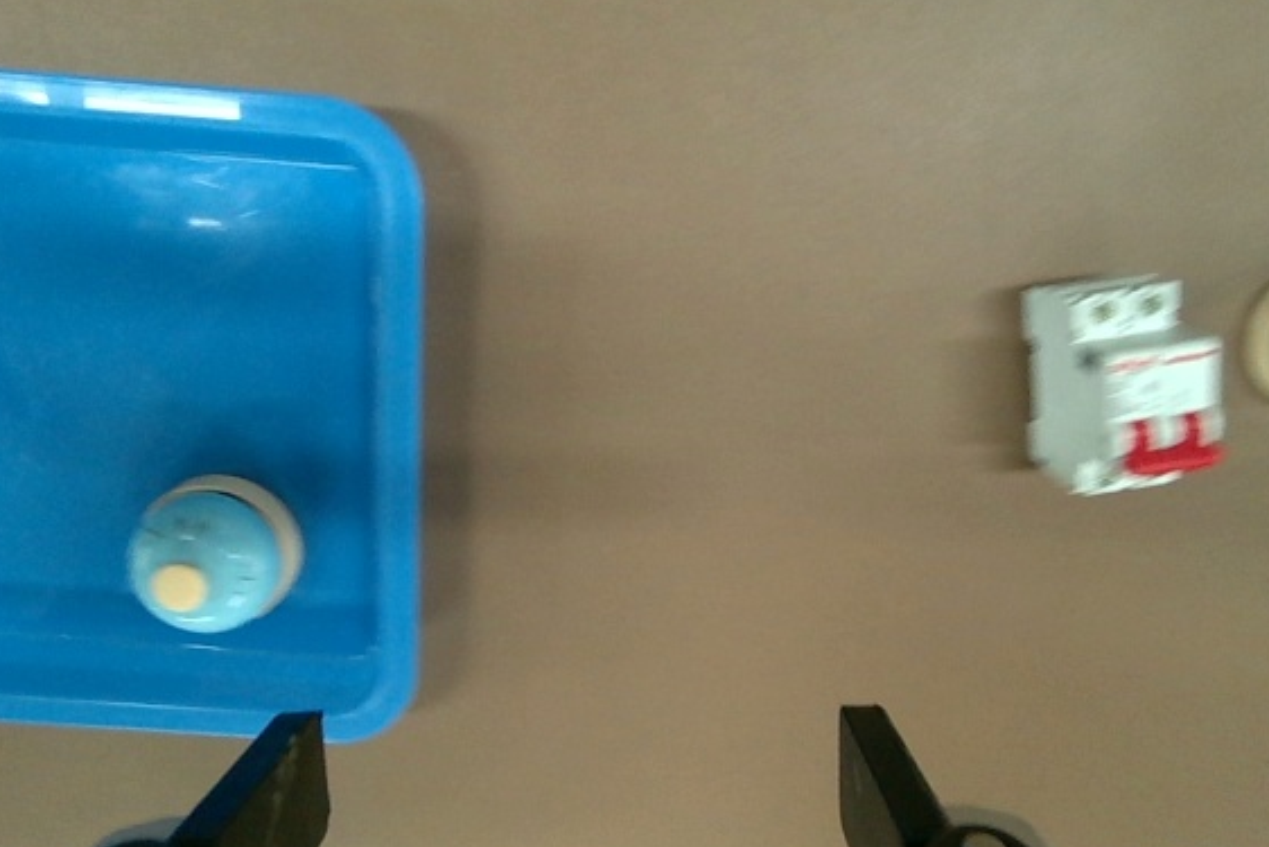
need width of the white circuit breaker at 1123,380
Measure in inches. 2.6 in.
